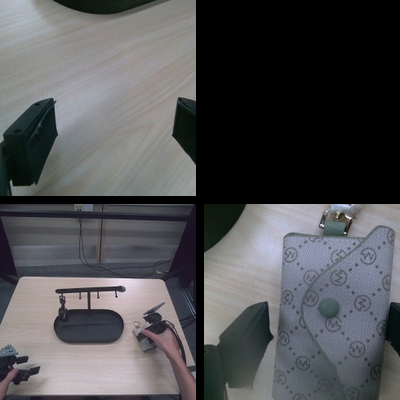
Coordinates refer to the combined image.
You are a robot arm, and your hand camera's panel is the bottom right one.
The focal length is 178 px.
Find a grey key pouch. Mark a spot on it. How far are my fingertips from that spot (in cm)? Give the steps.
Where the fingertips would meet: at (326, 312), depth ≈ 11.2 cm
Grey key pouch: at (335, 314), depth ≈ 9.3 cm
Forward = object depth - fingertip depth = 9.3 - 11.2 = -1.9 cm
Right of the fingertips ≈ 0.3 cm
Down from the fingertips ≈ 0.0 cm
Total distance = sqrt(forward^2 + right^2 + down^2) = sqrt((-1.9)^2 + 0.3^2 + 0.0^2) = 1.9 cm
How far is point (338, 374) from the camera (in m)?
0.09
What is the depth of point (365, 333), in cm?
9.3
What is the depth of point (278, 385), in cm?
10.9
